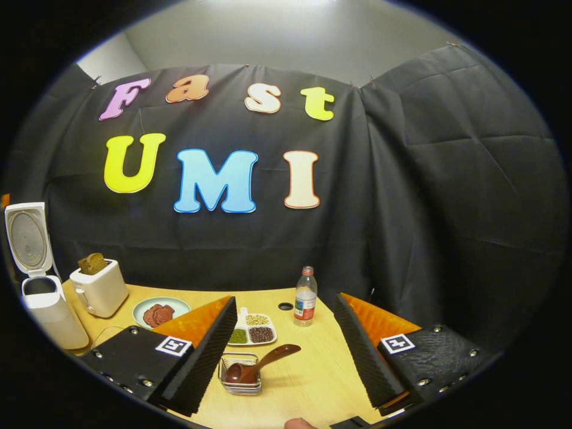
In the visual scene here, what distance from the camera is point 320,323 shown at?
47.4cm

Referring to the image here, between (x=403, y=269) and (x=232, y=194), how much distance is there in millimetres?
778

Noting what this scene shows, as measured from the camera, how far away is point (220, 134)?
2.476 ft

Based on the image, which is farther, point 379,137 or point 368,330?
point 379,137

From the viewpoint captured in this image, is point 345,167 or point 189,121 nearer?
point 189,121

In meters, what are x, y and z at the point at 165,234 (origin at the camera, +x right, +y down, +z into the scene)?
(-0.509, 0.094, 0.695)

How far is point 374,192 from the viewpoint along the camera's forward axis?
2.606 feet

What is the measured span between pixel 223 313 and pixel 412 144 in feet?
2.965

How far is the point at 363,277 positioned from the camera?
2.519ft

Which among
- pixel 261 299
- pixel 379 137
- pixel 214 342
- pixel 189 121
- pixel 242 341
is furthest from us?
pixel 379 137

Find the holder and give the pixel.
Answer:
(245, 389)

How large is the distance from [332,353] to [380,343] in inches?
16.27

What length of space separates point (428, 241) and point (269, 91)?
1106mm

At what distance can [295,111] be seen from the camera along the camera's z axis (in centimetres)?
85.9

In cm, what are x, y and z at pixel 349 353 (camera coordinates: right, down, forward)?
(15.4, 37.8, 32.7)

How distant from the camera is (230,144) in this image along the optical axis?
767mm

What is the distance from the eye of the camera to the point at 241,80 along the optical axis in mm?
790

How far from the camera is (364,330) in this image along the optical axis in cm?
8.3
